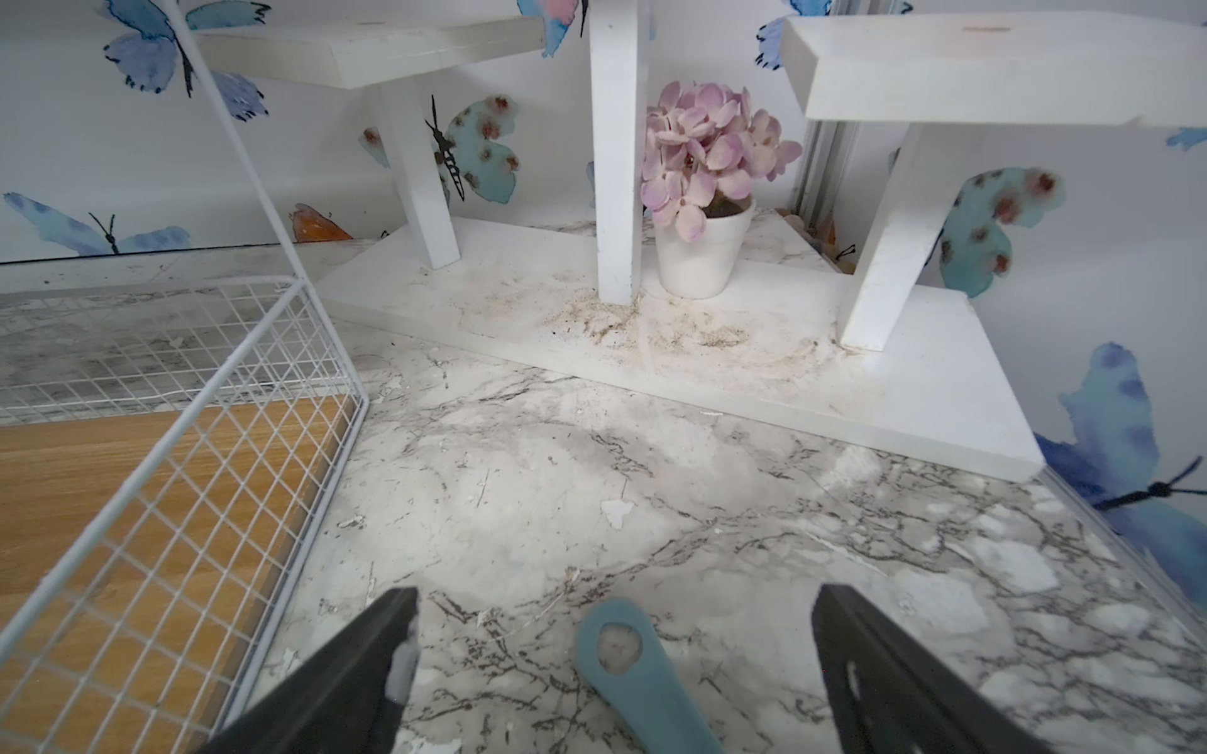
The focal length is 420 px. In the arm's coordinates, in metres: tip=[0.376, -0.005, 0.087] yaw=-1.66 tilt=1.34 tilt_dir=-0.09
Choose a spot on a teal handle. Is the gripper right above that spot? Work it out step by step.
Teal handle: at (633, 673)
Spot straight below the gripper: (610, 721)
Offset right in the image ≈ 0.008 m
Offset up in the image ≈ 0.012 m
Image right, in the arm's axes = (cos(yaw), sin(yaw)) = (cos(-1.66), sin(-1.66)) = (-0.089, -0.996)
Image up, in the arm's axes = (-sin(yaw), cos(yaw)) = (0.996, -0.089)
Move = offset right × image right + offset up × image up = 0.008 × (-0.089, -0.996) + 0.012 × (0.996, -0.089) = (0.011, -0.009) m
New position = tip + move = (0.376, -0.005) + (0.011, -0.009) = (0.387, -0.014) m
Distance to move = √(0.011² + (-0.009)²) = 0.014 m
Lined up (within 0.02 m)? 0.014 < 0.02, so yes
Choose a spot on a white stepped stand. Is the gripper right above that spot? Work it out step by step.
White stepped stand: at (752, 366)
Spot straight below the gripper: (610, 721)
Offset right in the image ≈ 0.086 m
Offset up in the image ≈ 0.159 m
Image right, in the arm's axes = (cos(yaw), sin(yaw)) = (cos(-1.66), sin(-1.66)) = (-0.089, -0.996)
Image up, in the arm's axes = (-sin(yaw), cos(yaw)) = (0.996, -0.089)
Move = offset right × image right + offset up × image up = 0.086 × (-0.089, -0.996) + 0.159 × (0.996, -0.089) = (0.151, -0.100) m
New position = tip + move = (0.376, -0.005) + (0.151, -0.100) = (0.527, -0.105) m
Distance to move = √(0.151² + (-0.100)²) = 0.181 m
Lined up (within 0.02 m)? 0.181 ≥ 0.02, so no
